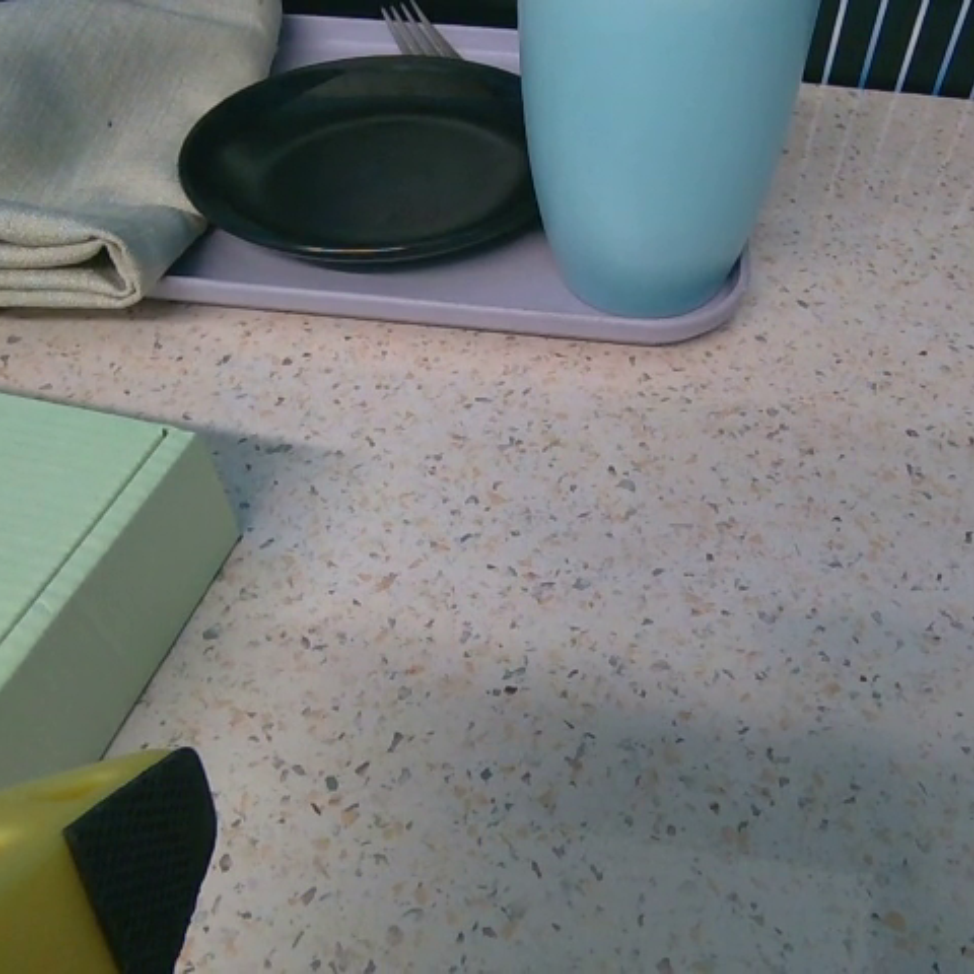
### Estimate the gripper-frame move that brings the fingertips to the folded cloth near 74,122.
left: 18.7 centimeters, then up: 6.7 centimeters, then forward: 24.6 centimeters

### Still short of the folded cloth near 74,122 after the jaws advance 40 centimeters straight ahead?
no

